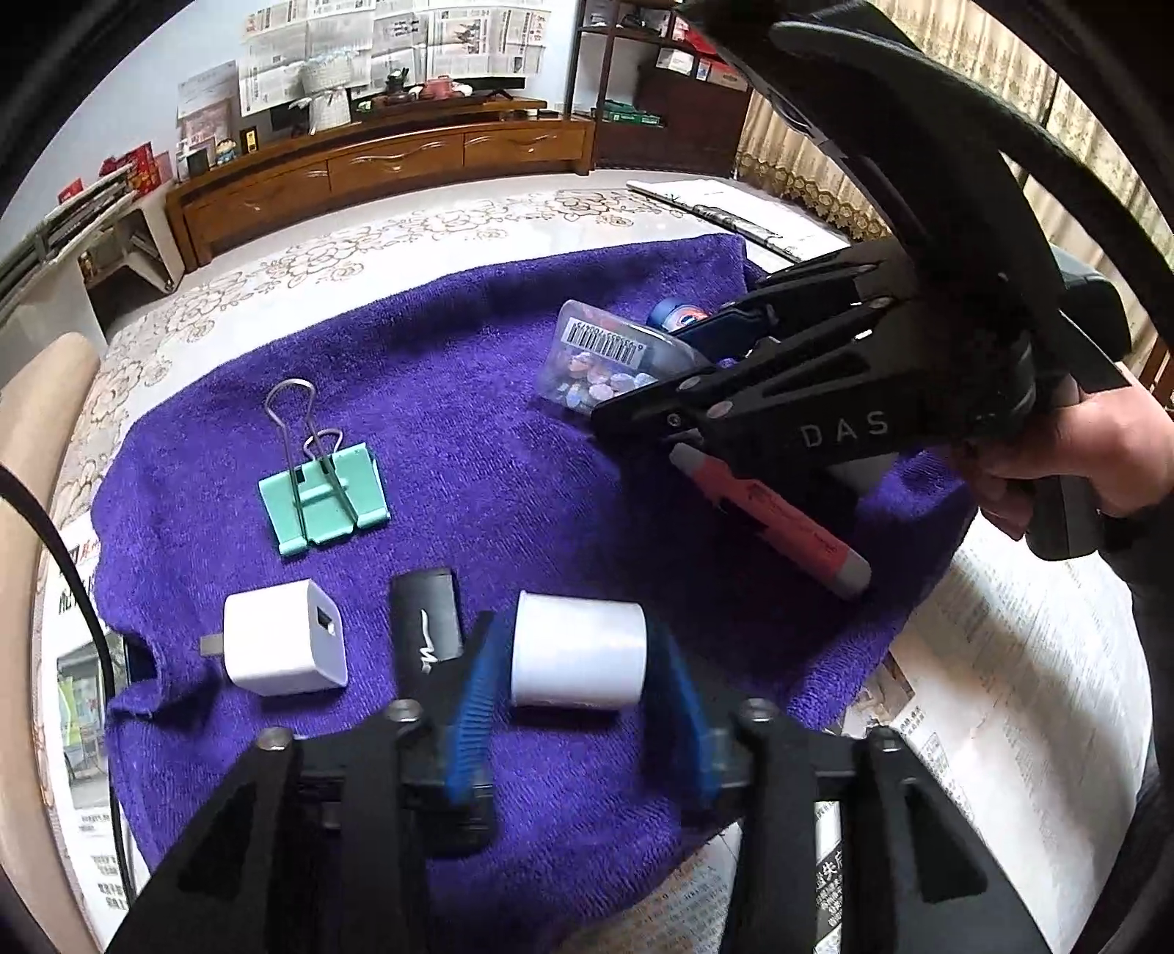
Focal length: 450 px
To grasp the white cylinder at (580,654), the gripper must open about 0.03 metres.
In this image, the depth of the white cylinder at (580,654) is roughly 0.10 metres.
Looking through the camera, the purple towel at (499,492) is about 0.15 metres away.
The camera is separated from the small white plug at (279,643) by 0.09 metres.
